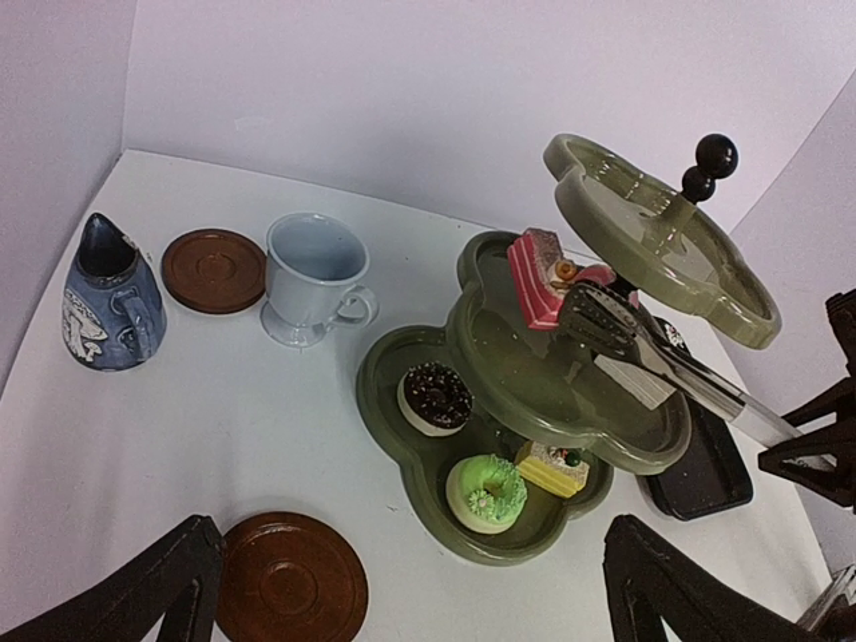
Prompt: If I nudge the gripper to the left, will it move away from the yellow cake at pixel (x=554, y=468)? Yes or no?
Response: yes

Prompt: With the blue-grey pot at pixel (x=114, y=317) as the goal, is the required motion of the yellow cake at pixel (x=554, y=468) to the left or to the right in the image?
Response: left

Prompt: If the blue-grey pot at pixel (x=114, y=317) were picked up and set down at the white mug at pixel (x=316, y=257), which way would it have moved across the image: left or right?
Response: right

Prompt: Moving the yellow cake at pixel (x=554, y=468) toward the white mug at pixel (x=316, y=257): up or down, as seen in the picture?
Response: up

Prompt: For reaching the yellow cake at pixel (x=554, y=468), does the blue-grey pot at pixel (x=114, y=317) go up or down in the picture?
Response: down

